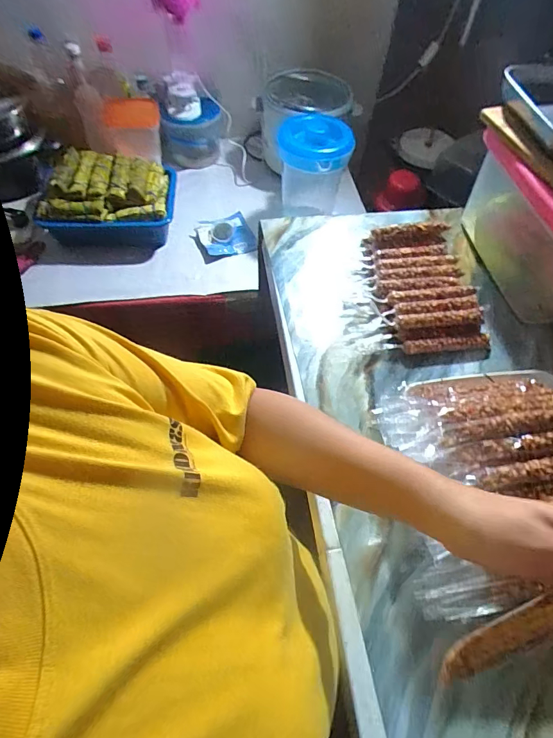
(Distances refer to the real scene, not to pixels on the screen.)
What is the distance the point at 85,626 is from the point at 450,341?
610mm

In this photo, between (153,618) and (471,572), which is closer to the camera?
(153,618)

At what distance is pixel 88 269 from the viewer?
948 mm

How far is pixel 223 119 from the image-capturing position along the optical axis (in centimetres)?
109.5

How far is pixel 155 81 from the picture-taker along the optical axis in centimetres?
99.8

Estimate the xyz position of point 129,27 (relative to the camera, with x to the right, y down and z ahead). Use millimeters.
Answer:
(-317, -735, 889)

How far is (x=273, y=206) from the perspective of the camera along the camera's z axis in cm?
111.9

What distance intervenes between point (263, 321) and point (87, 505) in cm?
76.1

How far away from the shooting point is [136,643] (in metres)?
0.197

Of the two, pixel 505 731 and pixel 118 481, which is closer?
pixel 118 481

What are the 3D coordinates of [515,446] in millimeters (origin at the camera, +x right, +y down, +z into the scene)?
(277, 90, 478)

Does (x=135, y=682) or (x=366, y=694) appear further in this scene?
(x=366, y=694)

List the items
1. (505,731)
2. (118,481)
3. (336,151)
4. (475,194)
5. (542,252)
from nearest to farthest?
(118,481)
(505,731)
(542,252)
(475,194)
(336,151)

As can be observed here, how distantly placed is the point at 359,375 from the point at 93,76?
1.004 meters

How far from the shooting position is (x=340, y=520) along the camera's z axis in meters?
0.511

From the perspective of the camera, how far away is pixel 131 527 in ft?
0.733

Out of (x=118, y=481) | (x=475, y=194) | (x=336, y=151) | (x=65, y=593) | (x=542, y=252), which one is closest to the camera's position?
(x=65, y=593)

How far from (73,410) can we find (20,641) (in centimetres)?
11.0

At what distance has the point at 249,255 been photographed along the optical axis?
1006 millimetres

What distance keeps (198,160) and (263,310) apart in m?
0.531

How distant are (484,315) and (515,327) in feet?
0.389

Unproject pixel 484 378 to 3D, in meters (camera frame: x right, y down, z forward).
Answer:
(0.307, 0.015, 0.608)

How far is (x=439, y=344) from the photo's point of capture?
649 millimetres
